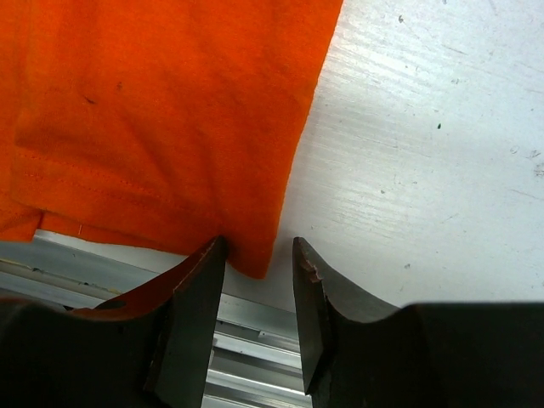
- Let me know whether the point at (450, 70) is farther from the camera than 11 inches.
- No.
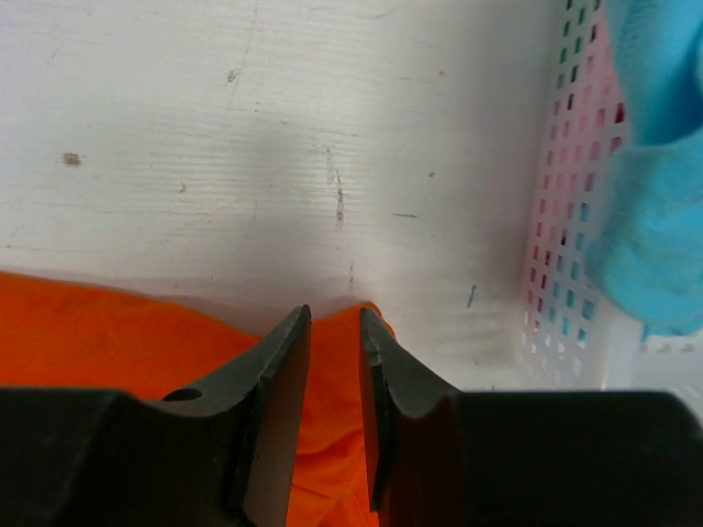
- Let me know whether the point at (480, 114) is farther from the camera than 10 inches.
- No.
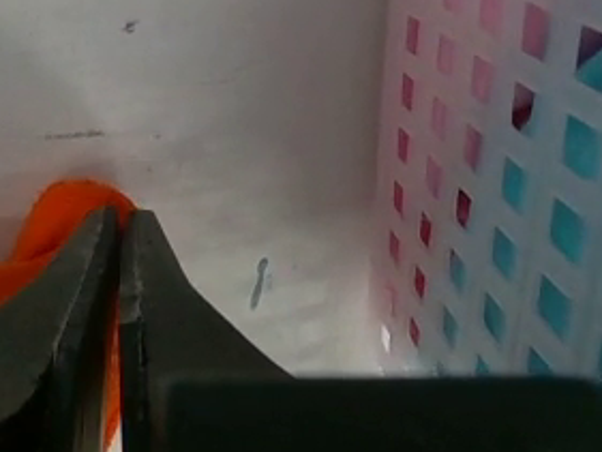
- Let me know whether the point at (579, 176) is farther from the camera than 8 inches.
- No.
